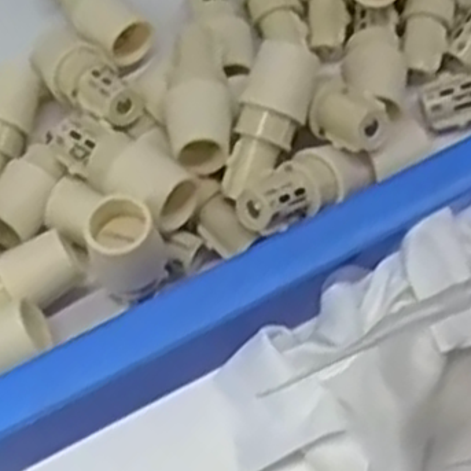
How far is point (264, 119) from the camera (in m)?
0.307
